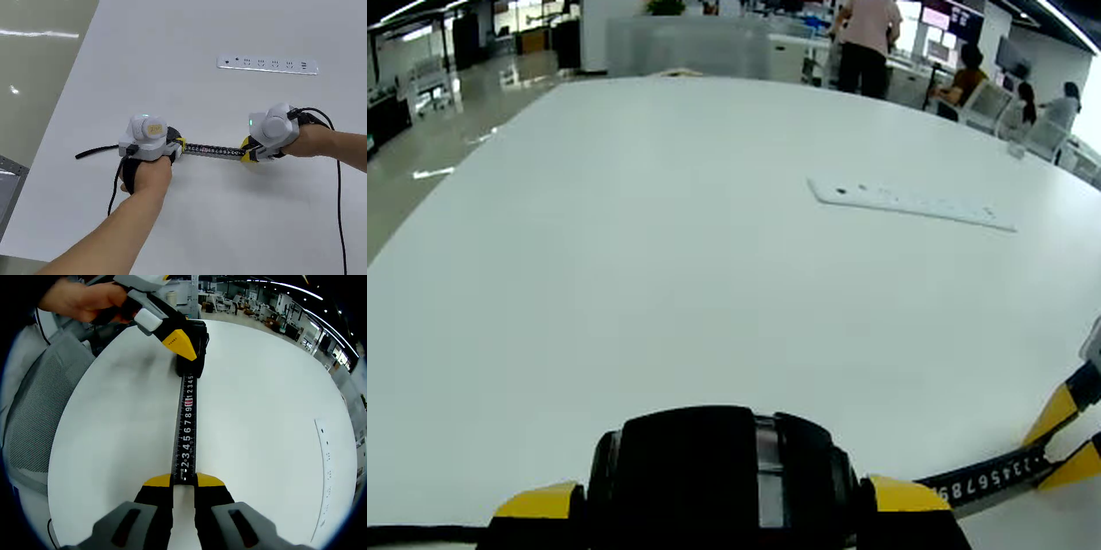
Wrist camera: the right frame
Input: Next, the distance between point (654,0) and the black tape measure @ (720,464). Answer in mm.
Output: 3882 mm
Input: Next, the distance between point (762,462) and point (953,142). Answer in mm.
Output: 813 mm
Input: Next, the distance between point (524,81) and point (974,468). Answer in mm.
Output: 5591 mm
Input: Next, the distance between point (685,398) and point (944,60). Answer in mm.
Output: 4040 mm
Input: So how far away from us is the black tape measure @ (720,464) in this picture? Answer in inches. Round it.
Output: 3 in
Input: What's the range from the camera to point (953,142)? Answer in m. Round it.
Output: 0.66 m
